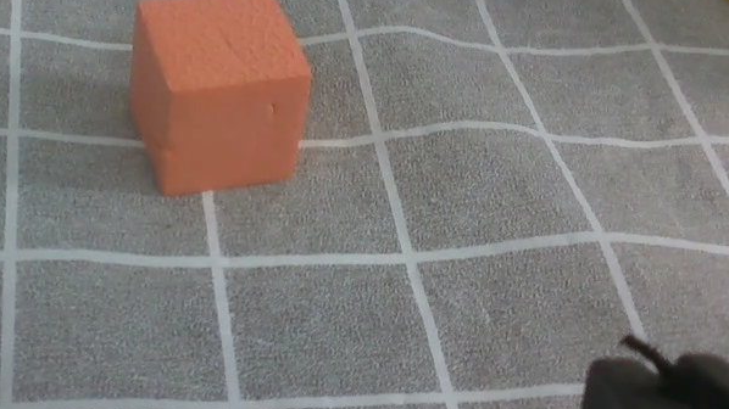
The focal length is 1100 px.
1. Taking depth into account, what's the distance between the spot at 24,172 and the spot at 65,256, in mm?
28 mm
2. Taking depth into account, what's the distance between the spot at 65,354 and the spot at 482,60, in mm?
157 mm
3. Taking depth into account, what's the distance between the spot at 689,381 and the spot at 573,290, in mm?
159 mm
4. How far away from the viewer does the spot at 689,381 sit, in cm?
11.3 cm
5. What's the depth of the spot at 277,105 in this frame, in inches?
10.1 in
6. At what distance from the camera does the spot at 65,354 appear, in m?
0.227 m
